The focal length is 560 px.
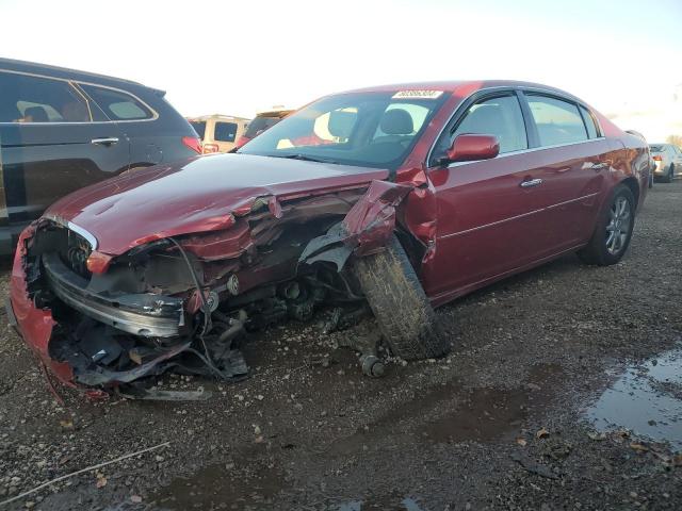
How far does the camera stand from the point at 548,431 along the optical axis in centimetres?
259

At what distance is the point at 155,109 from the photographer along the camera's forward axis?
18.1 ft

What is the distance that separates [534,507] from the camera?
81.5 inches

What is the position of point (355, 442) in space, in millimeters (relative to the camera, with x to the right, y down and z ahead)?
(64, 836, 2516)

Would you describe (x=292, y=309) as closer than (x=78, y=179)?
Yes

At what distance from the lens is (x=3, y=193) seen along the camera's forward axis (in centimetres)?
431

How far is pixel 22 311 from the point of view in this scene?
308cm

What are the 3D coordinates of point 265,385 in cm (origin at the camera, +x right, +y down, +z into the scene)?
(-40, 69, 297)

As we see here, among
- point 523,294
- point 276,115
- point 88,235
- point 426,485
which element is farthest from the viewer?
point 276,115

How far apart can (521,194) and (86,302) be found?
295 centimetres

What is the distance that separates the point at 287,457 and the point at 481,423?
36.8 inches

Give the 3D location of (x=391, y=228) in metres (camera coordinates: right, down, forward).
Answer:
(0.27, -0.15, 3.03)

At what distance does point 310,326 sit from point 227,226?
1.20 meters

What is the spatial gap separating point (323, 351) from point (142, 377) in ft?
3.47

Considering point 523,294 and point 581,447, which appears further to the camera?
point 523,294

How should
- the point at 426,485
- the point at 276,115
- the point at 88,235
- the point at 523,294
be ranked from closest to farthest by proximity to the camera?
the point at 426,485 → the point at 88,235 → the point at 523,294 → the point at 276,115

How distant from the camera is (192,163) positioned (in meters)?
3.66

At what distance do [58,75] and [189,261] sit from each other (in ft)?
11.0

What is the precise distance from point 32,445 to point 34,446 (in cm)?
1

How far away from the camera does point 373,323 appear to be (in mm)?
3490

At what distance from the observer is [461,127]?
3.86 meters

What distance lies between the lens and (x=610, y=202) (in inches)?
204

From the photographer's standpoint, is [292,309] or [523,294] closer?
[292,309]
